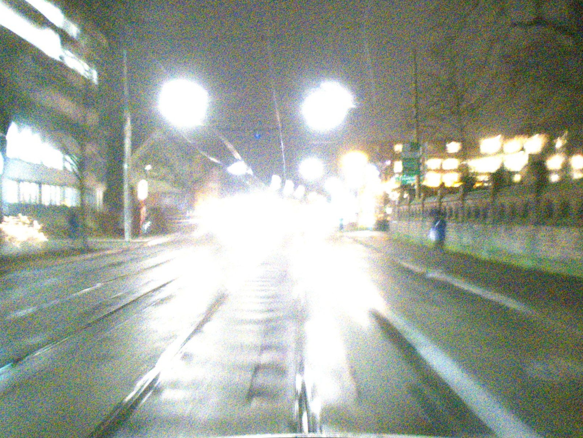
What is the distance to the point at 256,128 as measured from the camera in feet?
116

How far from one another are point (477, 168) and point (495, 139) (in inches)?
68.1

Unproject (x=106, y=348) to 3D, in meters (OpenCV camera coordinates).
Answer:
(-2.19, 1.46, 7.04)

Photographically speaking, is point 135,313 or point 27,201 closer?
point 135,313

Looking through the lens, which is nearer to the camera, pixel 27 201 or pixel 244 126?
pixel 244 126

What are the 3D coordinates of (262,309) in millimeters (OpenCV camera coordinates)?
(-487, 1472, 10066)

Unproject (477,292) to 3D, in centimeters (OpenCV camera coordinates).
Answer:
(414, 157, 1299)

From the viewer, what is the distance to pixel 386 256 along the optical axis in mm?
25537

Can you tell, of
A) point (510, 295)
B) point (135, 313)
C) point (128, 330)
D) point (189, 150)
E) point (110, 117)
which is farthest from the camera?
point (189, 150)

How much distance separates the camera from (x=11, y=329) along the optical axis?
27.1 ft

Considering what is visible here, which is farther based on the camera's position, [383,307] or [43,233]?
[43,233]

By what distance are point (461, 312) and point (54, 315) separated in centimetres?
670

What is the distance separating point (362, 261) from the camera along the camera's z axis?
2149 centimetres

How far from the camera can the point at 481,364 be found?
20.8ft

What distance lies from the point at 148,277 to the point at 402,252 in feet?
43.7

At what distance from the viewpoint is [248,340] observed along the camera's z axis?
24.4 feet

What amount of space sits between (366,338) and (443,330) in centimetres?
126

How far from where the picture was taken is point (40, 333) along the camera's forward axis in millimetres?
8060

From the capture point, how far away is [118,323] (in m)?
8.81

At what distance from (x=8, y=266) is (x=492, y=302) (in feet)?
46.4

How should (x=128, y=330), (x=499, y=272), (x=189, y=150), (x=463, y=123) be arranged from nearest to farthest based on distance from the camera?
(x=128, y=330)
(x=499, y=272)
(x=463, y=123)
(x=189, y=150)

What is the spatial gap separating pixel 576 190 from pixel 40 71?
49.7 ft

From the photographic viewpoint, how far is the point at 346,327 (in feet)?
28.3
